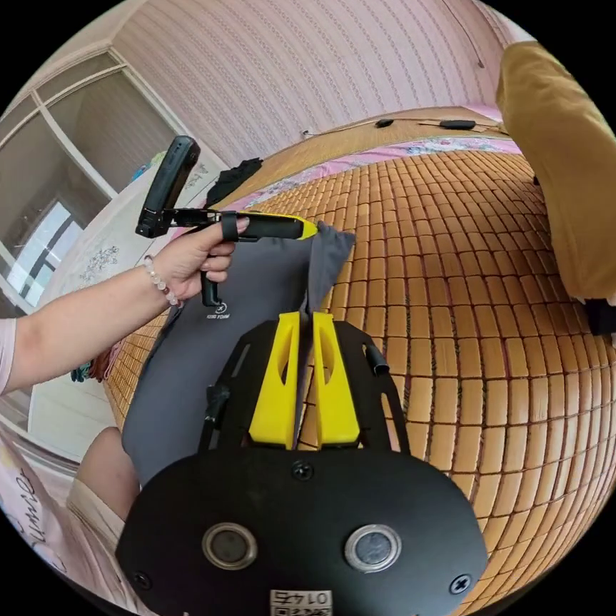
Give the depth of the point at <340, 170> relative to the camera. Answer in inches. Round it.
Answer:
I'd say 20 in.
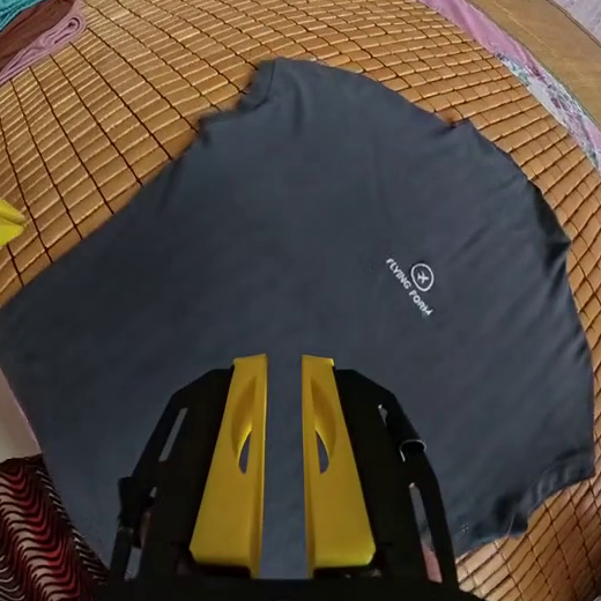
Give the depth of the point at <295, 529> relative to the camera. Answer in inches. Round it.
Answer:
I'd say 8 in.
